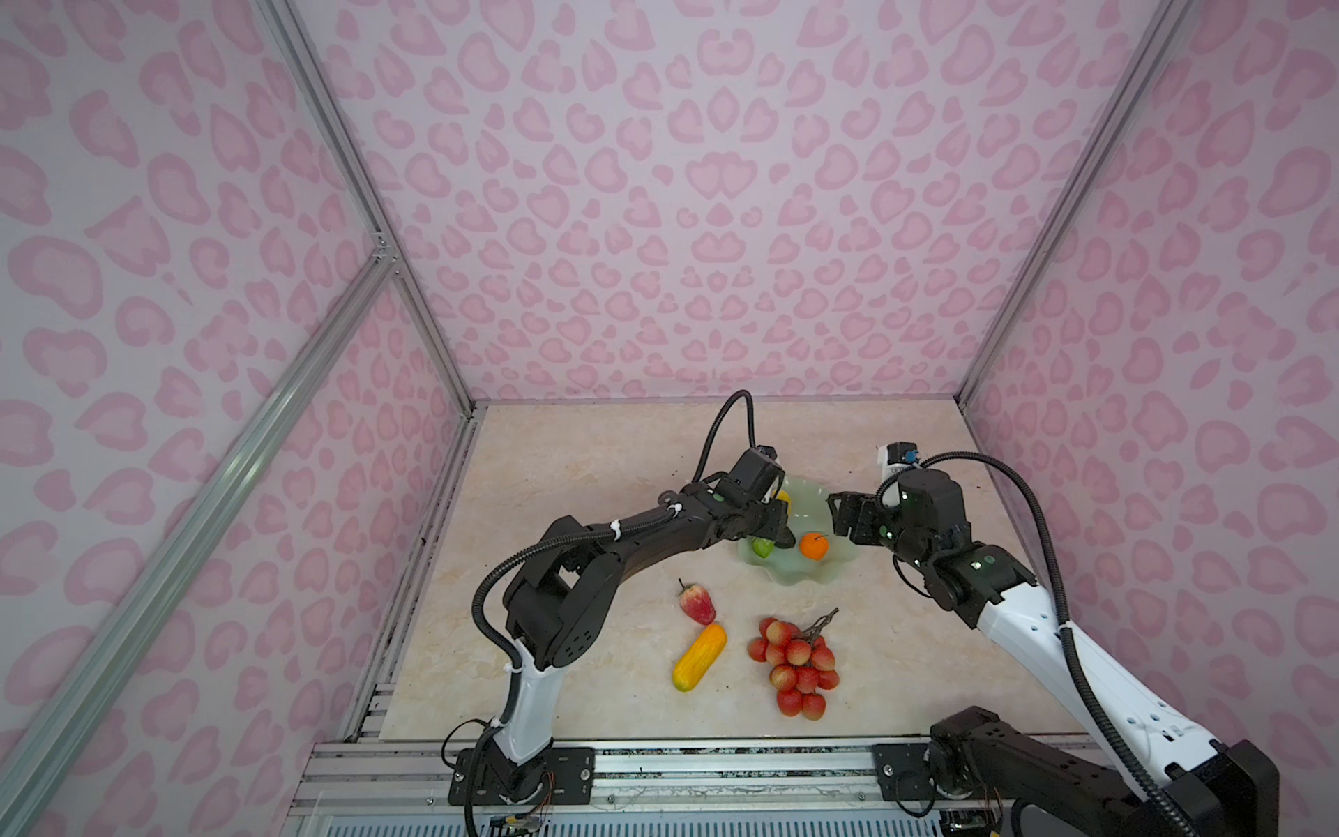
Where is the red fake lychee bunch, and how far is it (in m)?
(803, 666), 0.796 m
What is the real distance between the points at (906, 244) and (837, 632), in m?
0.717
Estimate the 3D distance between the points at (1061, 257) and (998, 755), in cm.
84.9
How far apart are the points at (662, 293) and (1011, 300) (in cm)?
70.3
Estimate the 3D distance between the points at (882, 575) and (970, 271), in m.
0.618
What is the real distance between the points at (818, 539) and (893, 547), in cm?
27.9
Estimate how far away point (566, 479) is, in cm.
110.0
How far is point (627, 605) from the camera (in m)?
0.918
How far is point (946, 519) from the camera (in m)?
0.584
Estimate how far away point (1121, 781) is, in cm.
48.4
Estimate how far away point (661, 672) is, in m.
0.845
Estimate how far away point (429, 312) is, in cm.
106.7
